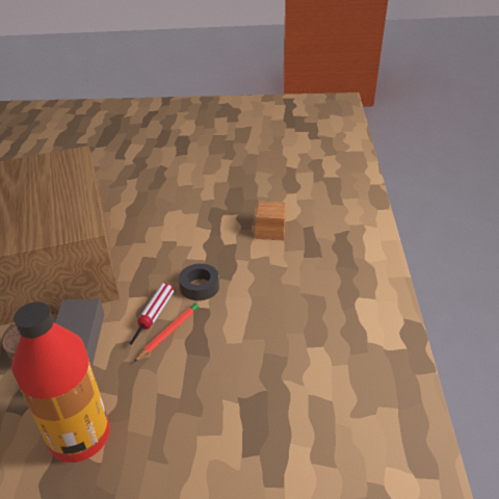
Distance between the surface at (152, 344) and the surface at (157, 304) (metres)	0.060
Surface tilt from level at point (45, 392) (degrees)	90
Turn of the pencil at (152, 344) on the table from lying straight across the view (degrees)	54
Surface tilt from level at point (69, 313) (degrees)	0
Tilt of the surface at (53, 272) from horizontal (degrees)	90
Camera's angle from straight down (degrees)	51
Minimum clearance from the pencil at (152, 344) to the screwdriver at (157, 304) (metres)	0.014
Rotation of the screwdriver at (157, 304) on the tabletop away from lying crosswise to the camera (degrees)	71
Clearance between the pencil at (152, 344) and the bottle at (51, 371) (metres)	0.068
